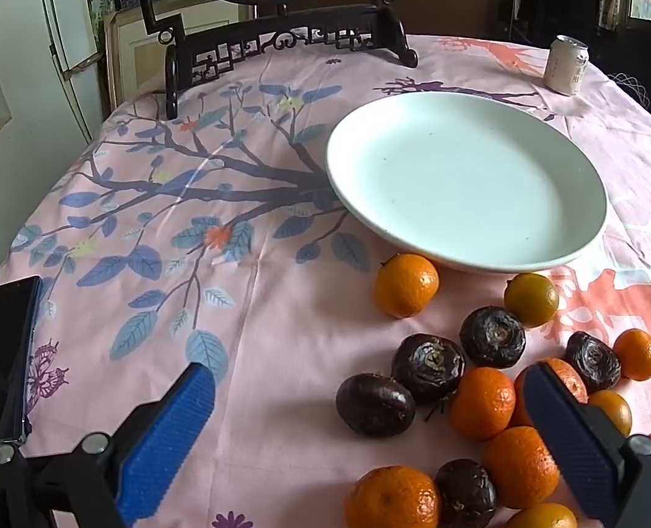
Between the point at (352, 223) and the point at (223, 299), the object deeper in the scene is the point at (352, 223).
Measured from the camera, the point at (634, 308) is 222 millimeters away.
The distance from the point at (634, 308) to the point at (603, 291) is 32 millimeters.
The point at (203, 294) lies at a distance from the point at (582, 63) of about 600 millimeters.
